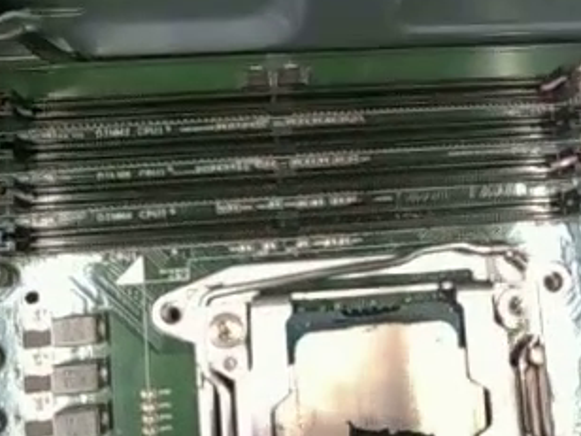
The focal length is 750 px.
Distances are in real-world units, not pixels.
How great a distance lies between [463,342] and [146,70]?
0.103 meters

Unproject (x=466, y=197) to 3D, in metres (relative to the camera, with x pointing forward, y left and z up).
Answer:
(0.188, -0.045, 0.005)

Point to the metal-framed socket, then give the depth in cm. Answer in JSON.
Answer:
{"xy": [219, 359], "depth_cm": 17.9}

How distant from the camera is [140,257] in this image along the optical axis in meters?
0.185

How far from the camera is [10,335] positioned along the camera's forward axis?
182 mm

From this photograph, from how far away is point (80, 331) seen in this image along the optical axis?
0.176 meters

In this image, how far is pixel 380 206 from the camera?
0.187 m

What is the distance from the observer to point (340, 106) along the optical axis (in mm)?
188

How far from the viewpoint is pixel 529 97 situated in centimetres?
19.0

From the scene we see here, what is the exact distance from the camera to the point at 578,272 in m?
0.189

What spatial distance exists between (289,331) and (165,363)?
0.031 meters

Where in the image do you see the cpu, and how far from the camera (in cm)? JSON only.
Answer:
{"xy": [378, 376], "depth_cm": 17.6}

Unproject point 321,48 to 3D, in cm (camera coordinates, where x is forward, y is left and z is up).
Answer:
(19.2, -0.8, 4.4)

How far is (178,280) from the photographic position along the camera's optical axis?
0.184 meters

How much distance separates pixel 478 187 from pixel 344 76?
44mm

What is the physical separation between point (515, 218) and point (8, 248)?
0.122m
